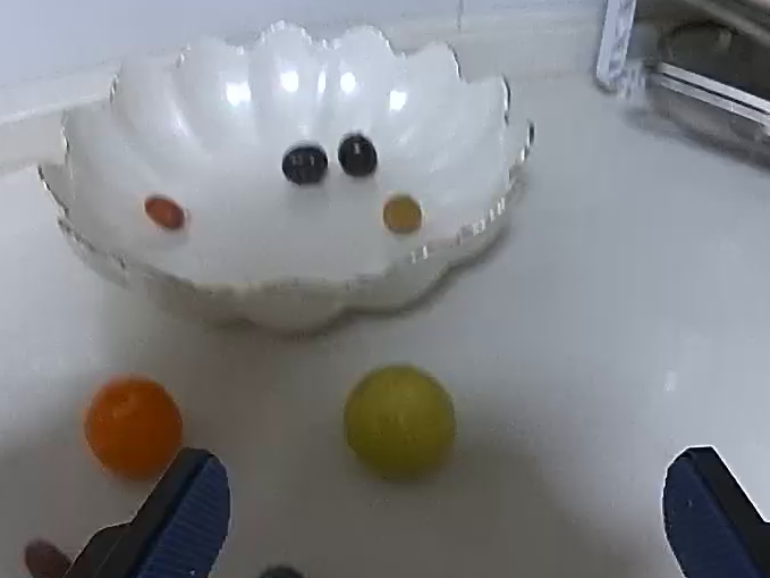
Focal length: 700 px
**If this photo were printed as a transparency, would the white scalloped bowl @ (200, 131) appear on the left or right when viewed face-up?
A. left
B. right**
A

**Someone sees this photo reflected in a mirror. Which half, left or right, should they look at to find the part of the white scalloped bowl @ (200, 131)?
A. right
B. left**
A

